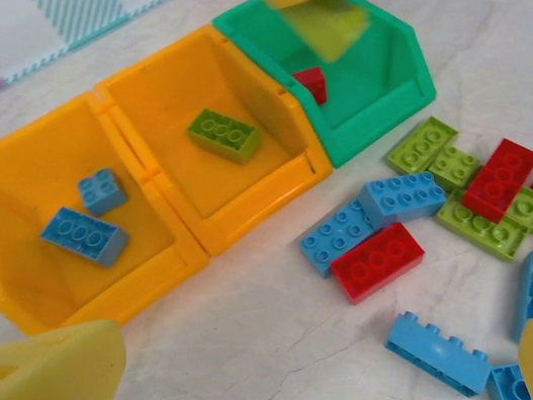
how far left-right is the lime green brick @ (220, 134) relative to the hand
Should be 9.2 cm left.

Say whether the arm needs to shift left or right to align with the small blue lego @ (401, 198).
For the small blue lego @ (401, 198), it's right.

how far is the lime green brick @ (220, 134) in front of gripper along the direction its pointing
The lime green brick @ (220, 134) is 29.6 cm ahead.

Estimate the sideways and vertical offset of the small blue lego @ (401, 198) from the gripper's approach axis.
The sideways and vertical offset from the gripper's axis to the small blue lego @ (401, 198) is 6.2 cm right and 6.5 cm down.

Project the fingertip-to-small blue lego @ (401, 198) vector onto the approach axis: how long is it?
Close to 19.8 cm.

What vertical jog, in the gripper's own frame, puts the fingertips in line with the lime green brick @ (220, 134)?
The TCP, moving up or down in the gripper's own frame to center on the lime green brick @ (220, 134), needs to go 4.5 cm down.

